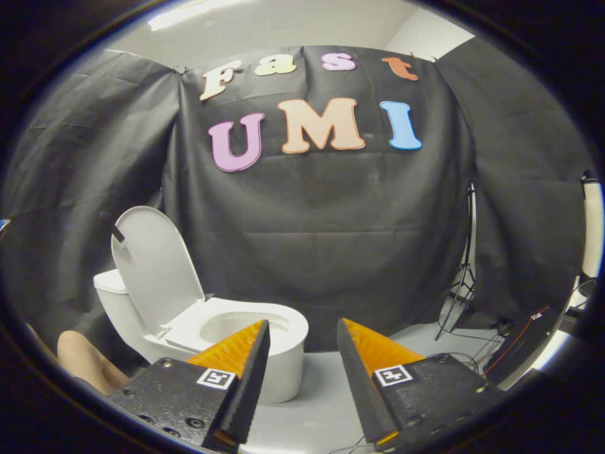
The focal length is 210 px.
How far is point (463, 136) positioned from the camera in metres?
0.494

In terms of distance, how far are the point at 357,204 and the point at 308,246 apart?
7.97 inches

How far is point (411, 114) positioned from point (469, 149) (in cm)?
25.5

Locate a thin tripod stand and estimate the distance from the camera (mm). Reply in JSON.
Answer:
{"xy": [463, 277], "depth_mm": 602}

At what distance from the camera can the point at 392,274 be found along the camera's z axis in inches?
23.40

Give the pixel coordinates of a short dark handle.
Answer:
[110,222]

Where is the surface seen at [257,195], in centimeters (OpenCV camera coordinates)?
(-13.8, -11.0, 61.6)

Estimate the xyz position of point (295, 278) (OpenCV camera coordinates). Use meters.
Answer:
(-0.023, 0.184, 0.628)

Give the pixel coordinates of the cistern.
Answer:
[110,284]

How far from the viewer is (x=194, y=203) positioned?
0.645 m

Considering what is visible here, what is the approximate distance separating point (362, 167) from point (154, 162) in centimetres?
70.4

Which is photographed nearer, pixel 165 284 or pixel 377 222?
pixel 165 284

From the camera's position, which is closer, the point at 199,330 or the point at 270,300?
the point at 199,330

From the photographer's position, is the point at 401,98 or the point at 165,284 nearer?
the point at 165,284

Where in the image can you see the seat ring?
[239,321]

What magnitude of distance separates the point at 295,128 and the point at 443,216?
0.568 m

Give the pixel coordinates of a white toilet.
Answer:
[284, 362]

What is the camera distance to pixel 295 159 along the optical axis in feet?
1.927

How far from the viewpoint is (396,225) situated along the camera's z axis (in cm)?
57.3

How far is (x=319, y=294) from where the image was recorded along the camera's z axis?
626 millimetres

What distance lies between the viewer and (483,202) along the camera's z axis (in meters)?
0.505

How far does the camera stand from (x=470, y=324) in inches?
24.09
